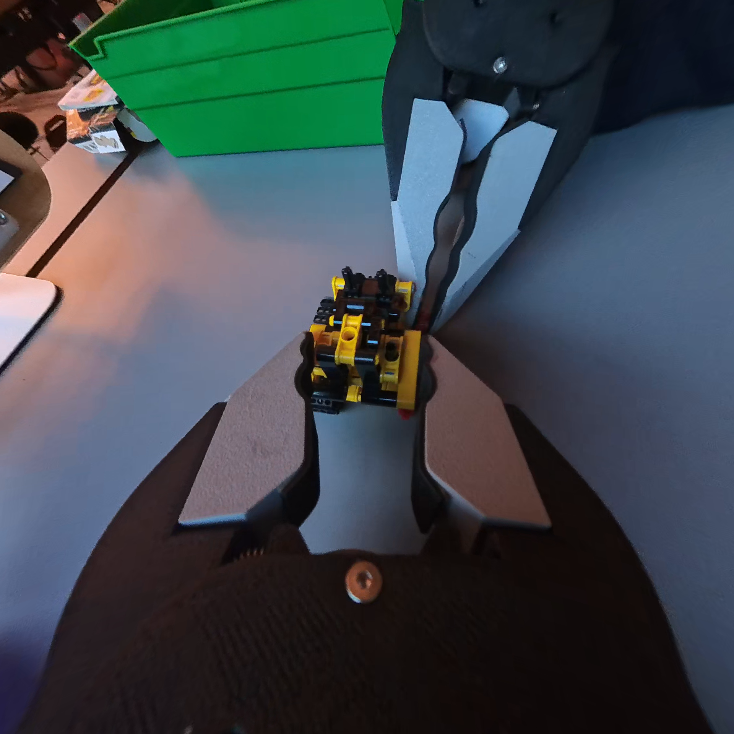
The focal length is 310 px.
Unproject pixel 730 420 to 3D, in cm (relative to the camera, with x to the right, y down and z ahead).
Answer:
(16.1, 2.4, 13.6)

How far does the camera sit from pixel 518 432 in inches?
3.26

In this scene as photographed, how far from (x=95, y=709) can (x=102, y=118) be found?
0.515 m

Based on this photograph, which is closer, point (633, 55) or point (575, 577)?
point (575, 577)

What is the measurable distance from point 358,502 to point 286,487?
0.316ft

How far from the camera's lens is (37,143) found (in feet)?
6.870

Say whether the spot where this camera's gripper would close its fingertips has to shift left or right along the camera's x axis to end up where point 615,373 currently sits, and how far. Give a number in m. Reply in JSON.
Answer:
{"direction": "right", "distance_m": 0.125}

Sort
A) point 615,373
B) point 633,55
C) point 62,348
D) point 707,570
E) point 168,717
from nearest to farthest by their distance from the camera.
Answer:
point 168,717 → point 707,570 → point 615,373 → point 633,55 → point 62,348

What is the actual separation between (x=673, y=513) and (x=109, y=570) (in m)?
0.187

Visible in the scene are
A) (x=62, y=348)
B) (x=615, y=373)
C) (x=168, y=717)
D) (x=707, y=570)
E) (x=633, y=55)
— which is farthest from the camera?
(x=62, y=348)

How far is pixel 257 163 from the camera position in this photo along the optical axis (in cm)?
31.4

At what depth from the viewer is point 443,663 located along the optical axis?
1.64 inches

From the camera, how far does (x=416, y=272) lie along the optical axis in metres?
0.155

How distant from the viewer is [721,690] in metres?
0.104

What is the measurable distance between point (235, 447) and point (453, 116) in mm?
158

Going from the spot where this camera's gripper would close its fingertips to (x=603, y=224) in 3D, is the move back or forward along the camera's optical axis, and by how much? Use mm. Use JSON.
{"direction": "forward", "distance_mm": 42}

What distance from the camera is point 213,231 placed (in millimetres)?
279

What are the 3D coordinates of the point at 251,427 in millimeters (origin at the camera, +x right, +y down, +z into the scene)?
(-31, 17, 84)

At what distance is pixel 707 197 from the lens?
186 millimetres

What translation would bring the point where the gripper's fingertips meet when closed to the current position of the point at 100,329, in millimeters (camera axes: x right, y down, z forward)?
(-219, -16, 101)

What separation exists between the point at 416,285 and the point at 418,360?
0.140ft

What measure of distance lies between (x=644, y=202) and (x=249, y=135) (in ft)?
1.098

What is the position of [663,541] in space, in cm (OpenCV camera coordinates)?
(11.9, 7.0, 12.3)

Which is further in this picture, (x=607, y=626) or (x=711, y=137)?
(x=711, y=137)

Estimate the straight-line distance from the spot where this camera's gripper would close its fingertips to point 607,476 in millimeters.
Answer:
126

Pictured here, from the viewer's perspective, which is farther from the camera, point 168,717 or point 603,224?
point 603,224

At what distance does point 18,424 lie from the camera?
0.740 ft
